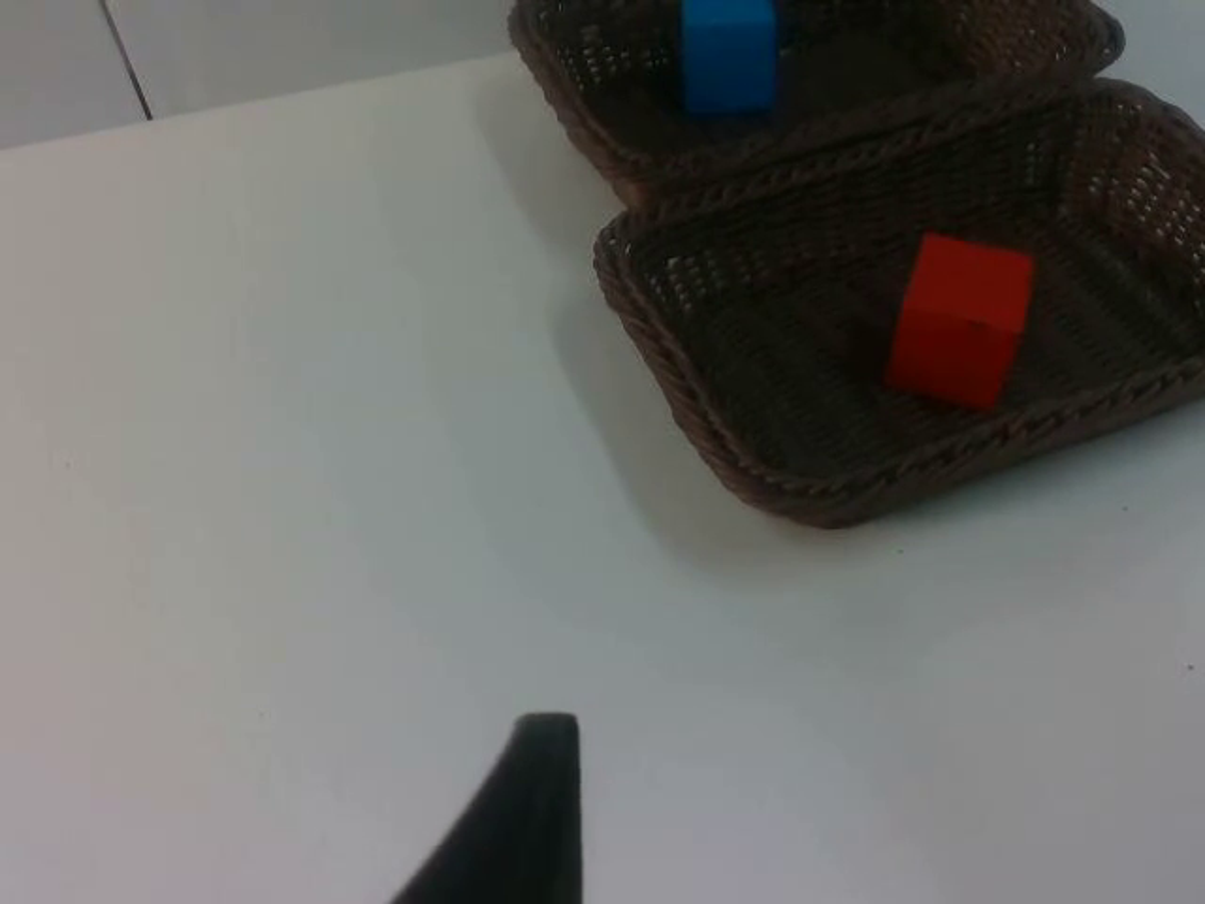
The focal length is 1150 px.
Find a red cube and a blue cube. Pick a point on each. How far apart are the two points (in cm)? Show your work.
Red cube: pixel (961, 328), depth ≈ 48.2 cm
Blue cube: pixel (729, 36), depth ≈ 62.3 cm
Difference across the image ≈ 19.2 cm
Depth difference = 62.3 - 48.2 = 14.1 cm
Straight-line distance = √(difference across the image² + depth difference²) = √(19.2² + 14.1²) = 23.8 cm
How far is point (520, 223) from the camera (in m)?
0.64
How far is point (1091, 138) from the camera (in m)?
0.58
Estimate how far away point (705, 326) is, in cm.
55.3
